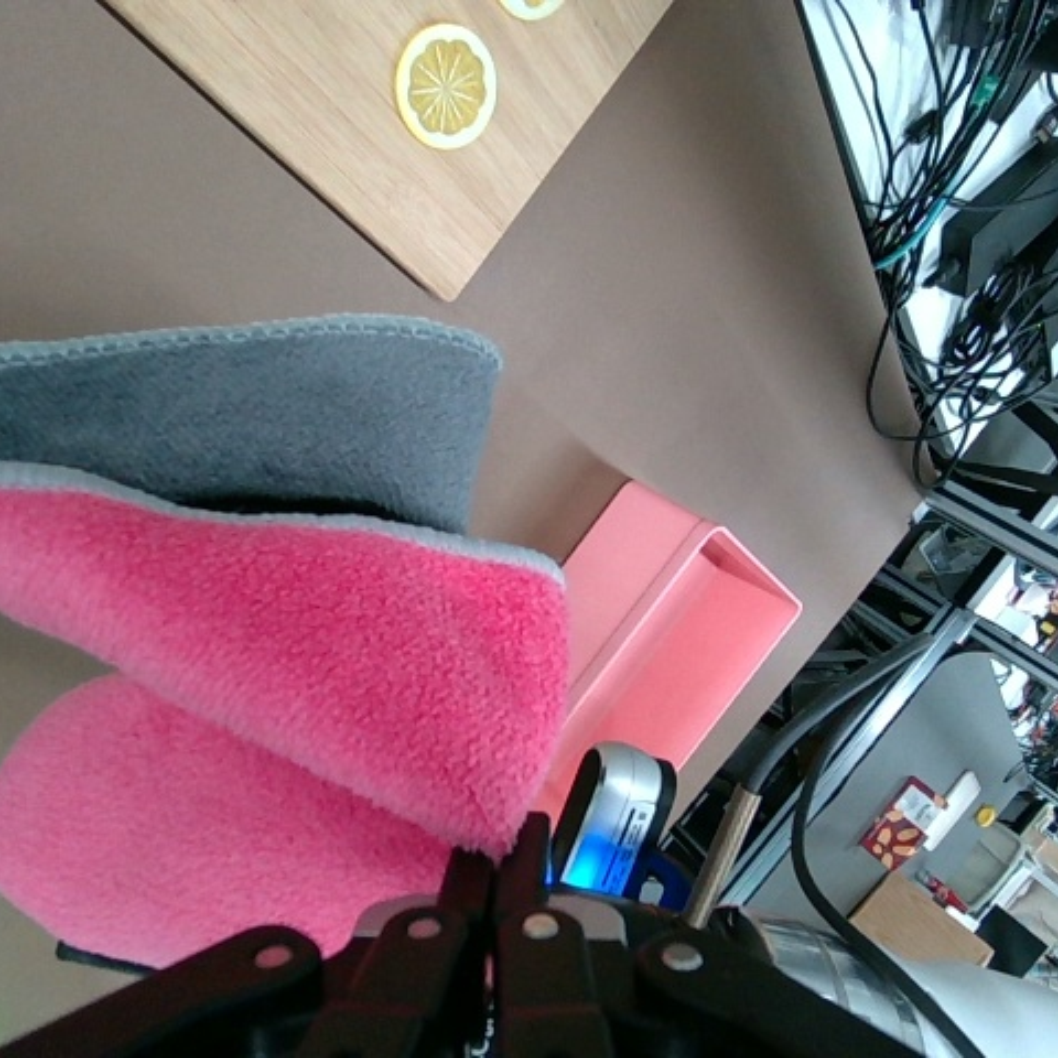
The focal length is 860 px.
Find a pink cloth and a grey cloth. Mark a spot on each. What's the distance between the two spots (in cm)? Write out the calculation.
Pink cloth: at (148, 836), depth ≈ 17.4 cm
Grey cloth: at (340, 413), depth ≈ 16.1 cm
Difference across the image ≈ 9.5 cm
Depth difference = 17.4 - 16.1 = 1.3 cm
Distance = sqrt(difference across the image^2 + depth difference^2) = sqrt(9.5^2 + 1.3^2) = 9.6 cm
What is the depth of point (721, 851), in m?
0.37
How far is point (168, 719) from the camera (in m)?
0.17
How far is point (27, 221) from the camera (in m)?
0.36
